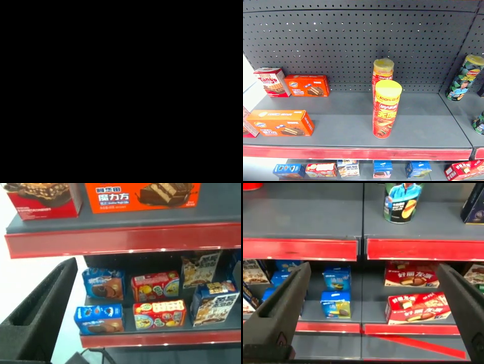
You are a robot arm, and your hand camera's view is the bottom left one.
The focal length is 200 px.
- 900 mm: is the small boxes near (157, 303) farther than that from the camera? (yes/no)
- No.
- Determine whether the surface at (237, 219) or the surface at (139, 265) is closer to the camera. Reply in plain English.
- Going with the surface at (237, 219).
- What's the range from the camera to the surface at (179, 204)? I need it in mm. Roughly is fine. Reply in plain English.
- 311 mm, roughly.
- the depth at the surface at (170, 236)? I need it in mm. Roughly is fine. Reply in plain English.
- Estimated at 299 mm.
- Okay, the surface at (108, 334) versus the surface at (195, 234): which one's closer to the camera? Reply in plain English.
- The surface at (195, 234) is the nearer one.
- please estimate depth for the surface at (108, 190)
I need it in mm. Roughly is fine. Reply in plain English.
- 300 mm or so.
